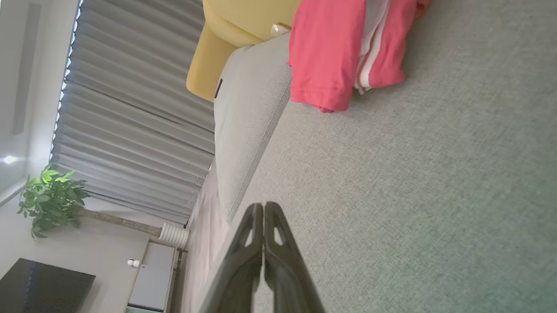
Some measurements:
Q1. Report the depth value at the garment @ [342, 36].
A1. 0.219 metres

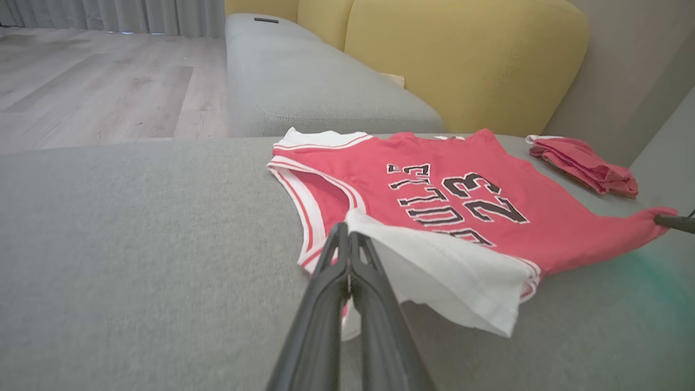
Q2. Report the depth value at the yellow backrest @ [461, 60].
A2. 0.759 metres

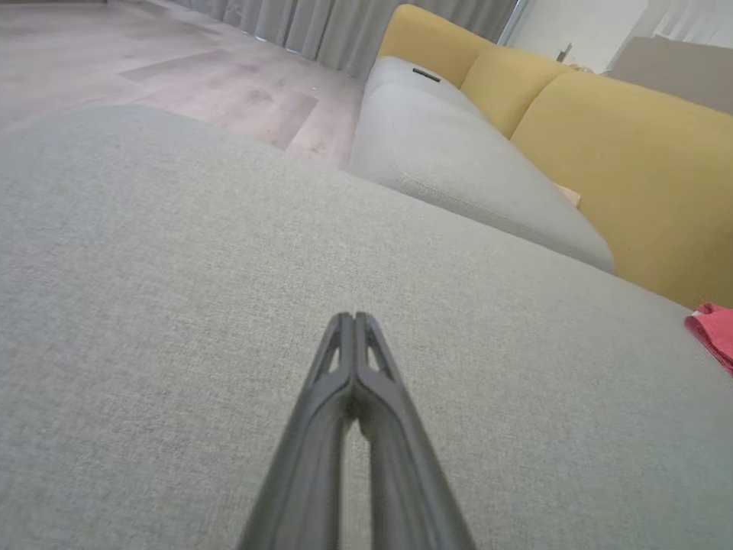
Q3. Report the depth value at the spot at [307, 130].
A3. 1.773 metres

